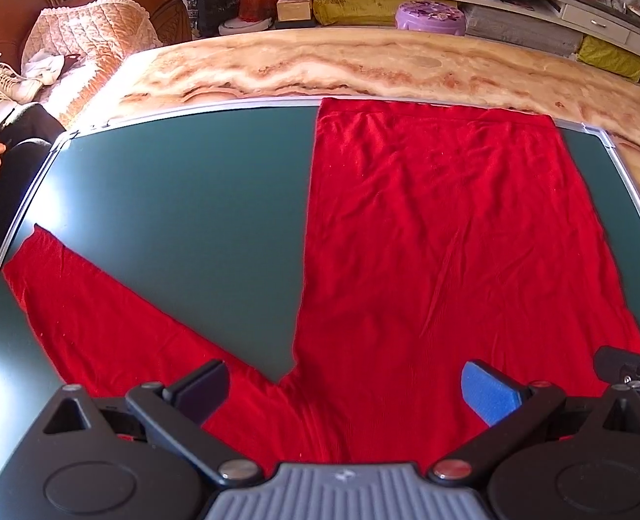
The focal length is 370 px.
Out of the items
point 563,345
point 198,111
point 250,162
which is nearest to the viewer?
point 563,345

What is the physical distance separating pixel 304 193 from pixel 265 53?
14.92 inches

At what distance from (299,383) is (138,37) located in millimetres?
1285

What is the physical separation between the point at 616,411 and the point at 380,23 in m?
2.029

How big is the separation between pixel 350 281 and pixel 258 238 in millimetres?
99

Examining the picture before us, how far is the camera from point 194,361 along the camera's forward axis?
28.2cm

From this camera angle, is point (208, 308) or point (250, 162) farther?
point (250, 162)

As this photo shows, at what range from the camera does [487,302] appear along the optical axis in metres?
0.294

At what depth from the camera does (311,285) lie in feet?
1.031

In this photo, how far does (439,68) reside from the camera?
1.726 ft

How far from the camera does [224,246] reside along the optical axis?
0.345 m

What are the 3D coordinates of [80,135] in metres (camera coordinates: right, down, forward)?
(-0.401, -0.208, 0.485)

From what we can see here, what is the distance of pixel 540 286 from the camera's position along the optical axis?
298mm

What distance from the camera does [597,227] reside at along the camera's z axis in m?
0.325

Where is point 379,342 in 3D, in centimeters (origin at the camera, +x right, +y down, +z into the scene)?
(4.7, 6.6, 28.4)

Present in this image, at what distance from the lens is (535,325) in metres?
0.279

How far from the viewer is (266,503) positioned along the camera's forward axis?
0.162 ft

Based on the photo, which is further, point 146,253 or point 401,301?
point 146,253

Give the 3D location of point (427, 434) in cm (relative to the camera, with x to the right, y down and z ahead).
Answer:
(7.9, 13.0, 24.2)

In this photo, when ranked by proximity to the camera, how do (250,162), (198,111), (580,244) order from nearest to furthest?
(580,244)
(250,162)
(198,111)

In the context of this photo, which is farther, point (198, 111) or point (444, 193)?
point (198, 111)

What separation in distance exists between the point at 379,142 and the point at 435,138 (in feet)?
0.230

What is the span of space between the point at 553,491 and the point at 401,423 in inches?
8.78
